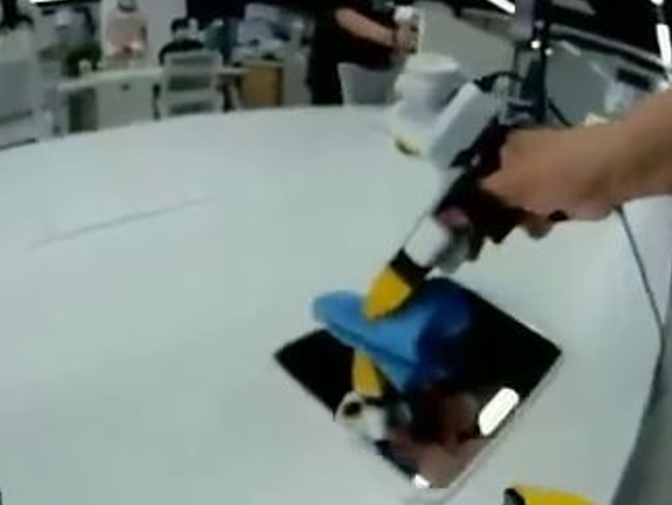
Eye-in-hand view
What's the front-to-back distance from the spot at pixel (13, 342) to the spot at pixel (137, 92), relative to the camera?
2504 millimeters
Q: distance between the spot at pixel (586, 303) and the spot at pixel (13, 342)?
611 millimeters
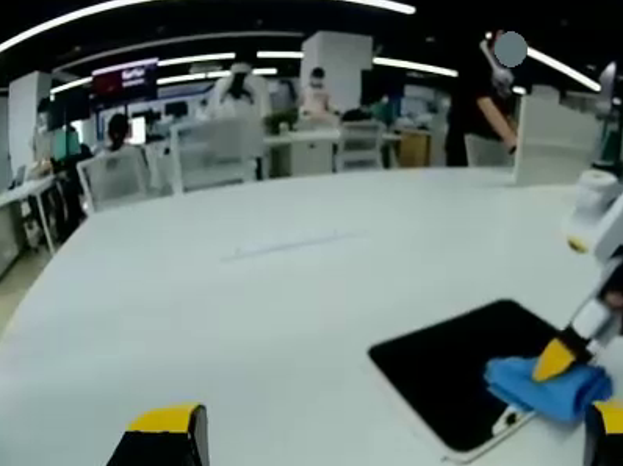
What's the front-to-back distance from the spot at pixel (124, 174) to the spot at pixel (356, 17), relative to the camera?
2284 millimeters
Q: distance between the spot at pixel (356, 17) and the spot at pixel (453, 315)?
5119 millimeters
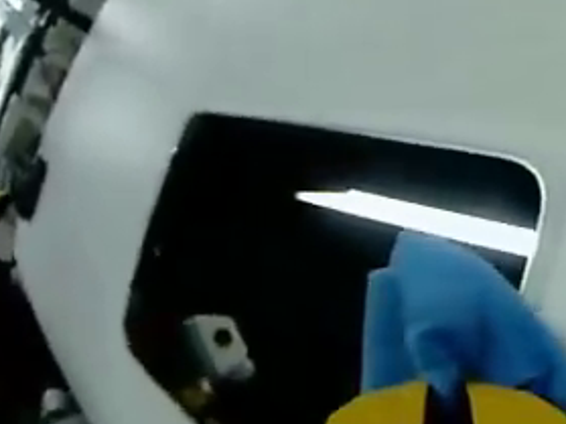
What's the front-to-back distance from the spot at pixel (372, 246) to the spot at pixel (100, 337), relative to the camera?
158 millimeters
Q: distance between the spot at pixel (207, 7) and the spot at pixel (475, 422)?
360 millimeters
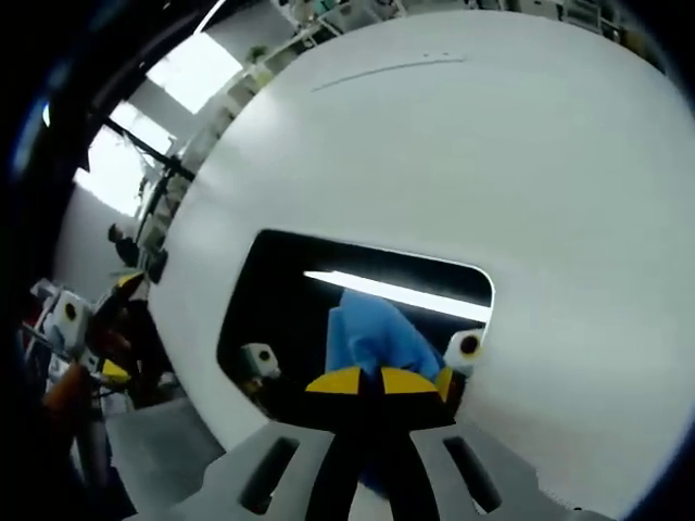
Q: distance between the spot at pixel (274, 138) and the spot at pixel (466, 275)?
372 millimeters
